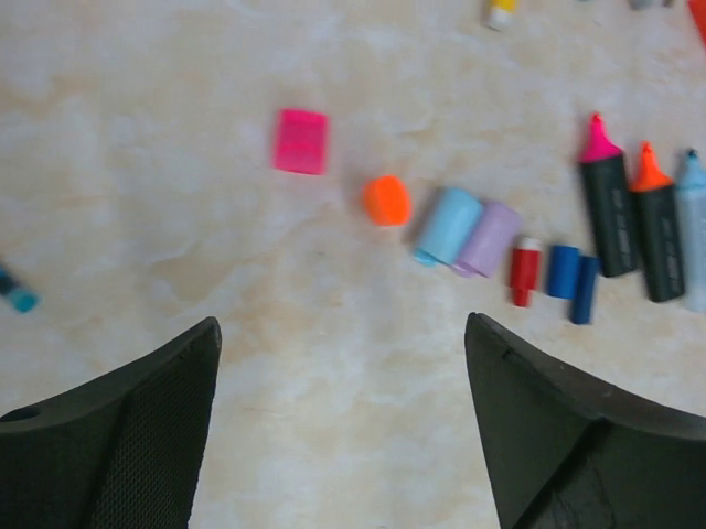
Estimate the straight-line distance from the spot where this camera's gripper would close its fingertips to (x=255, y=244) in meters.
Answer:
0.12

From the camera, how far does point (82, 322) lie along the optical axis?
9.46 inches

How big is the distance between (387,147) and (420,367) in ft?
0.42

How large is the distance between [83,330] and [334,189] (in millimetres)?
150

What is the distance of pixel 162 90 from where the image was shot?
0.24 meters

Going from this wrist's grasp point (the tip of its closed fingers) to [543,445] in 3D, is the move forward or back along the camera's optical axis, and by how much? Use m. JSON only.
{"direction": "back", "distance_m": 0.059}

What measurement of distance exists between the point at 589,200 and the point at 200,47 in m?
0.24

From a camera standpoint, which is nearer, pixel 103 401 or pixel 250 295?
pixel 103 401

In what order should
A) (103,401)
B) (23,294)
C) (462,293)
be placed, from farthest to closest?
(462,293) > (23,294) > (103,401)

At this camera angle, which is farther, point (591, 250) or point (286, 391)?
point (591, 250)

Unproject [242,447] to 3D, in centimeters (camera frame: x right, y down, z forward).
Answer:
(-6.1, 10.1, 26.1)

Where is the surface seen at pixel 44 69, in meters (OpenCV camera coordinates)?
(-0.151, -0.095, 0.229)

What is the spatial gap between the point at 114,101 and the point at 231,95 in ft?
0.19

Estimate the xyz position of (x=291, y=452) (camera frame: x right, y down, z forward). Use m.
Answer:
(-0.034, 0.106, 0.267)

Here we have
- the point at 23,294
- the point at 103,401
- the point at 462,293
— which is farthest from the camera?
the point at 462,293

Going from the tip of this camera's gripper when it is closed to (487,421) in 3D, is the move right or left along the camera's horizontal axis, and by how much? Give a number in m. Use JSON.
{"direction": "right", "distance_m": 0.037}

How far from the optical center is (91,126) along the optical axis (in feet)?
0.77

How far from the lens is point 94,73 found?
234mm

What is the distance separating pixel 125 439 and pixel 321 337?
0.18 m

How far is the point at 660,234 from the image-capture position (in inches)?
11.37

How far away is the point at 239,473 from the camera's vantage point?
26.2cm

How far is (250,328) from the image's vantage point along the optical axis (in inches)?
10.15

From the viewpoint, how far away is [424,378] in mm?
280

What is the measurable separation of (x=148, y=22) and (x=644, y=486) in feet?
0.89

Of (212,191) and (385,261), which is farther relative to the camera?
(385,261)

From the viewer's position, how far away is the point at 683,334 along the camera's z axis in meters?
0.32

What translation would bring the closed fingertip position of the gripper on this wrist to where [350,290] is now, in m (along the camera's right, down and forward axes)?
(0.000, -0.005, 0.118)
